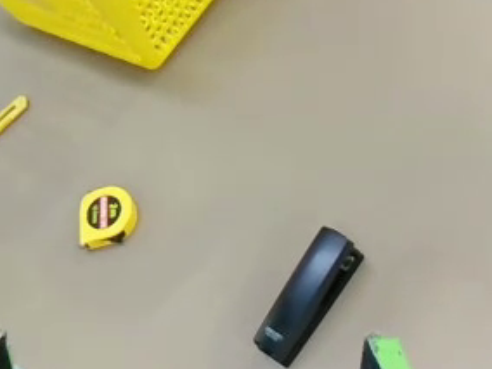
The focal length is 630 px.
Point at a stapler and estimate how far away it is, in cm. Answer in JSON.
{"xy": [305, 293], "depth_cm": 48.8}
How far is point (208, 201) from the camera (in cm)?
62.0
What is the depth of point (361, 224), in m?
0.55
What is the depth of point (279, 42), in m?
0.69
